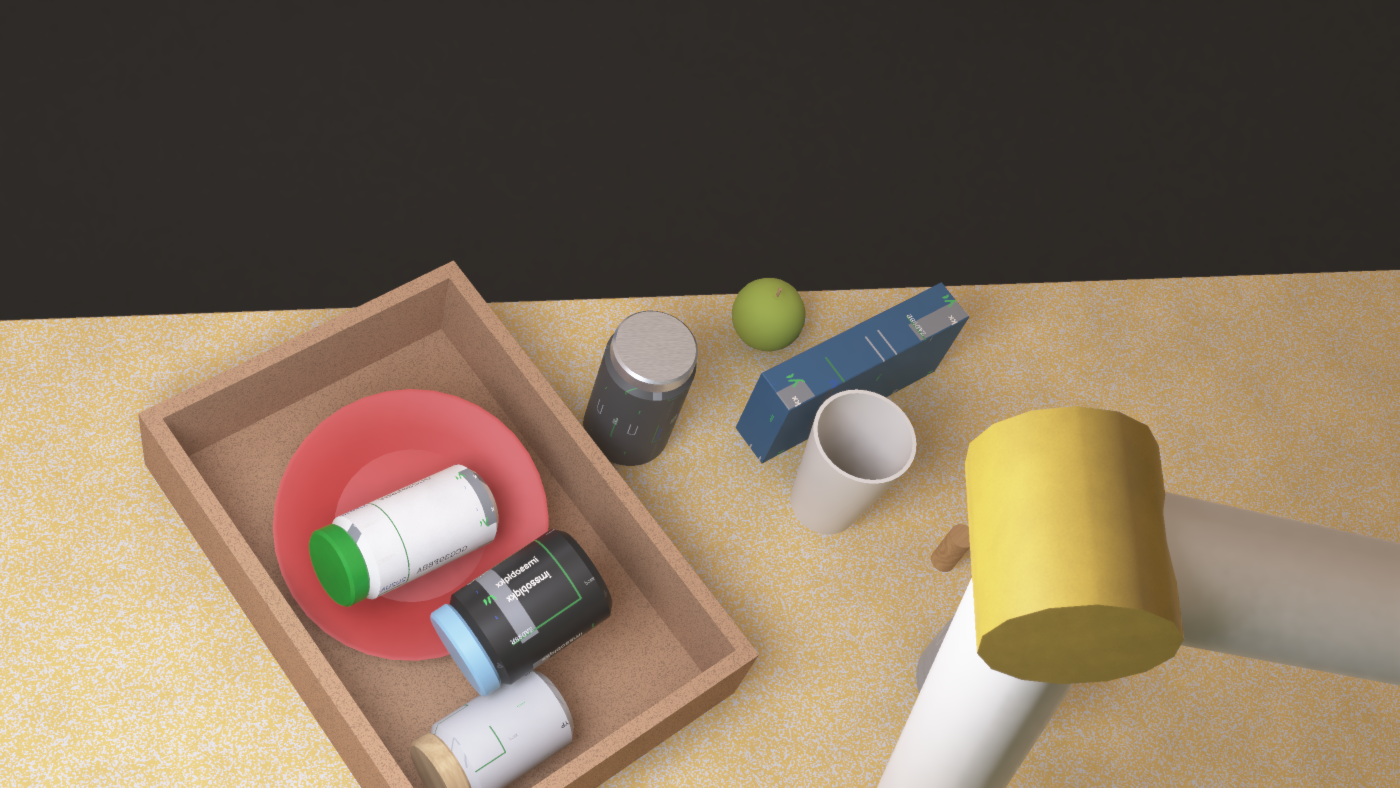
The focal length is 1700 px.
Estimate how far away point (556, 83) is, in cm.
232.6
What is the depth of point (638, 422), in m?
1.255
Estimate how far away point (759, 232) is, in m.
2.271
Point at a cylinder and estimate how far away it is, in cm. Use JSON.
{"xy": [951, 548], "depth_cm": 130.2}
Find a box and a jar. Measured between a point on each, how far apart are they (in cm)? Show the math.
Box: at (850, 365), depth ~ 130.7 cm
Jar: at (641, 387), depth ~ 122.0 cm
Offset in the image plane ~ 15.9 cm
Depth offset = 130.7 - 122.0 = 8.7 cm
Total distance = sqrt(offset in the image plane**2 + depth offset**2) = sqrt(15.9**2 + 8.7**2) = 18.1 cm
